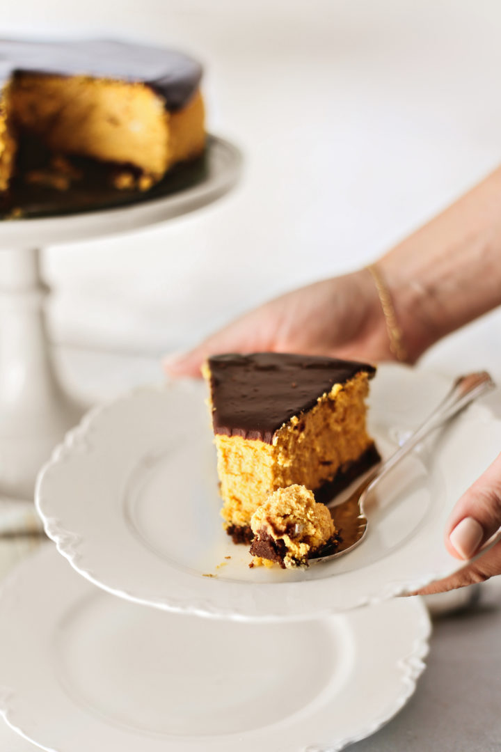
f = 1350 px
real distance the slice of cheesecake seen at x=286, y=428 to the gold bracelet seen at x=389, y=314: 213 millimetres
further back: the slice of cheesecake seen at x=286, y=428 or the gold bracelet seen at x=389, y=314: the gold bracelet
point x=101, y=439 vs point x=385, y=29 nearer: point x=101, y=439
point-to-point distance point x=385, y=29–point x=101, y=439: 385 millimetres
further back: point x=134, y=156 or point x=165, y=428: point x=134, y=156
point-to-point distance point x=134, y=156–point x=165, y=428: 220 millimetres
